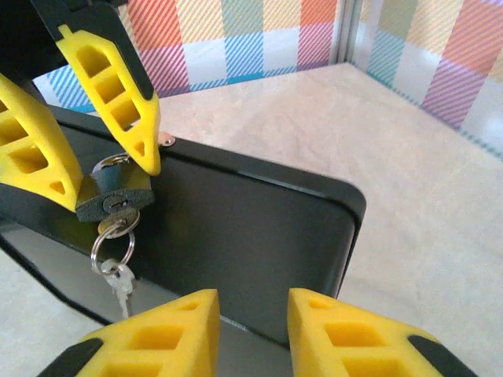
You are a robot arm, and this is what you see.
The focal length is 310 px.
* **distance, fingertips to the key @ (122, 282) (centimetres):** 5.9
